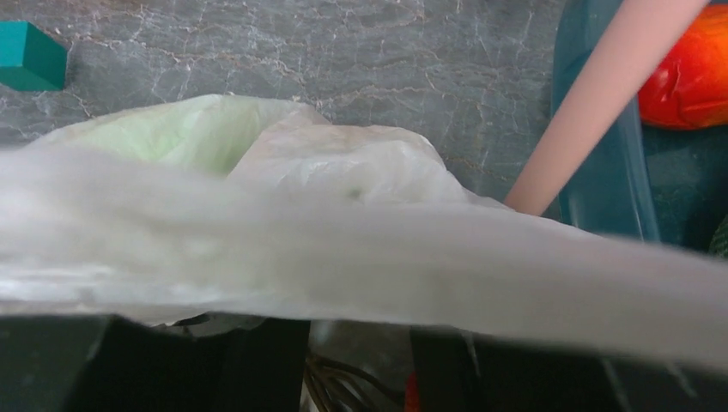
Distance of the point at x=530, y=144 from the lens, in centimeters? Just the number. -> 20.0
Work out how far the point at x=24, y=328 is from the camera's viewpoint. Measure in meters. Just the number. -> 0.034
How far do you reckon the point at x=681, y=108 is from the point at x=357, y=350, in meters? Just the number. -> 0.181
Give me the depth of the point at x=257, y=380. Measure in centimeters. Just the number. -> 6.3
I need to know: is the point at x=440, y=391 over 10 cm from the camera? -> No
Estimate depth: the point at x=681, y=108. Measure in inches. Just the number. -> 6.4
